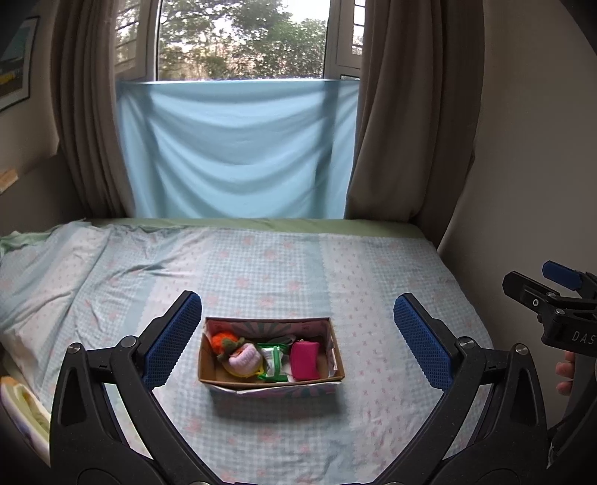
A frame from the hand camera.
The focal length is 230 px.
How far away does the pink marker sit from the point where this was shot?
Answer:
I can't find the pink marker in this picture.
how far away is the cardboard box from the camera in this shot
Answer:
459 mm
